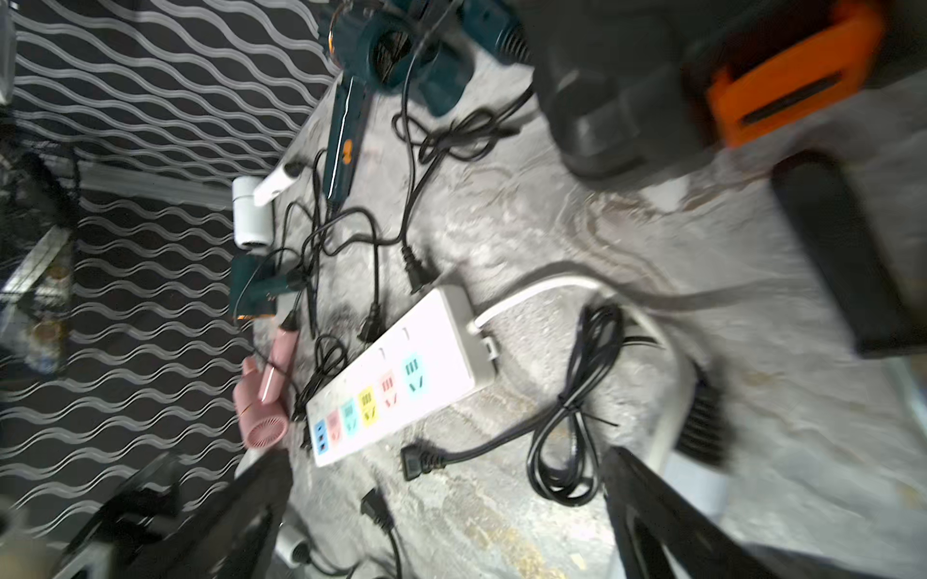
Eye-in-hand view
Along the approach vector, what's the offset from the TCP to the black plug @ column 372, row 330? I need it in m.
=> about 0.225 meters
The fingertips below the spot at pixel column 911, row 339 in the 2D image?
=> yes
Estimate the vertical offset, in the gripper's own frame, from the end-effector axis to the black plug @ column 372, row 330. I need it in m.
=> down 0.108 meters
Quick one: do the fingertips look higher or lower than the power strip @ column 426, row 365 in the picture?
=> lower
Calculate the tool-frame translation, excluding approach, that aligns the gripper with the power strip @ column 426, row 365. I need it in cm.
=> left 2.0 centimeters, down 8.4 centimeters
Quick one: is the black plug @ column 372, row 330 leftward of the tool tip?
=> yes
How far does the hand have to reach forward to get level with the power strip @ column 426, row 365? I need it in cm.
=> about 14.5 centimeters
